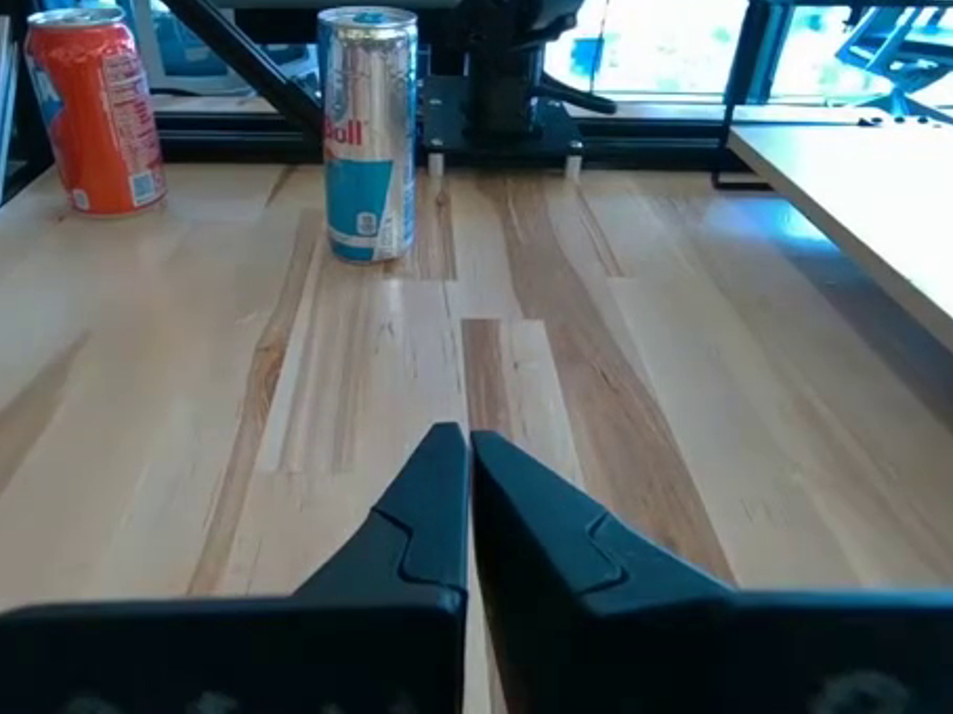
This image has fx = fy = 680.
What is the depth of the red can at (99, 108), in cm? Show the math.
Physical span ~ 6.4 cm
Endpoints: (44, 123), (148, 95)
Span in the image = sqrt((148 - 44)**2 + (123 - 95)**2) = 108 px
Depth = focal length * physical span / span in the image = 680 * 6.4 / 108 = 40.3 cm
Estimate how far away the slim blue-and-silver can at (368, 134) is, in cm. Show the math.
Physical span ~ 4.7 cm
Endpoints: (326, 134), (412, 134)
Span in the image = 412 - 326 = 86 px
Depth = focal length * physical span / span in the image = 680 * 4.7 / 86 = 37.2 cm
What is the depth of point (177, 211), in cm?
47.2
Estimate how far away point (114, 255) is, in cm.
41.8
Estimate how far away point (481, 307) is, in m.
0.38
